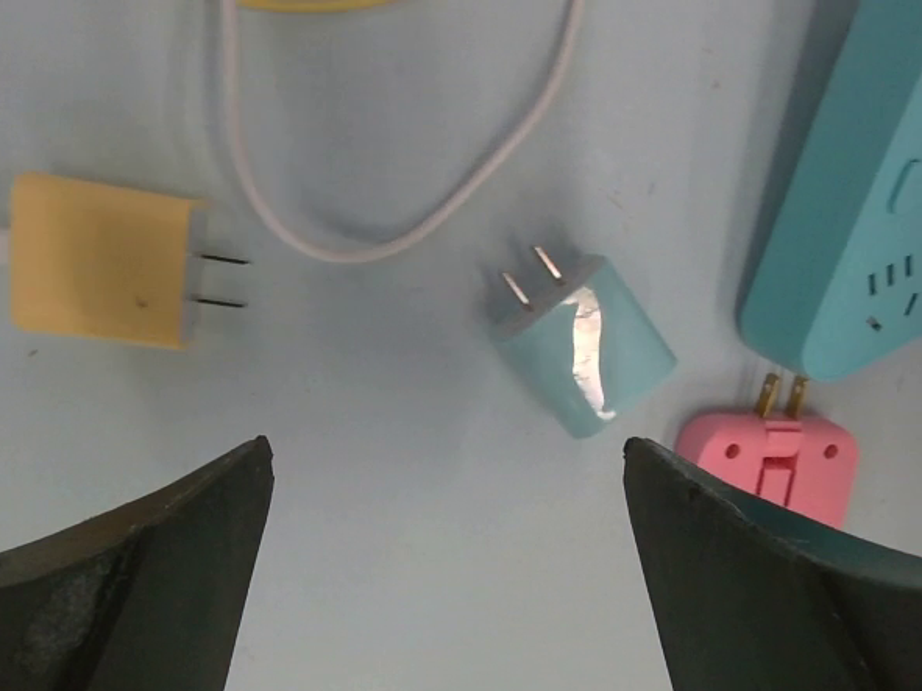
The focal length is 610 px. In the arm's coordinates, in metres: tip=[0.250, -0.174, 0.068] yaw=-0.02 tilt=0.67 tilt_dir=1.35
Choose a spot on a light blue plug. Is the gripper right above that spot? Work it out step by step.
Light blue plug: pixel (581, 342)
Going straight down, the gripper lands at: (420, 392)
Offset right in the image ≈ 0.047 m
Offset up in the image ≈ 0.020 m
Image right, in the arm's axes = (cos(yaw), sin(yaw)) = (cos(-0.02), sin(-0.02)) = (1.000, -0.020)
Image up, in the arm's axes = (-sin(yaw), cos(yaw)) = (0.020, 1.000)
Move = offset right × image right + offset up × image up = 0.047 × (1.000, -0.020) + 0.020 × (0.020, 1.000) = (0.047, 0.019) m
Goal = tip + move = (0.250, -0.174) + (0.047, 0.019) = (0.297, -0.155) m
Length of the move = √(0.047² + 0.019²) = 0.051 m
Lined up (within 0.02 m)? 0.051 ≥ 0.02, so no
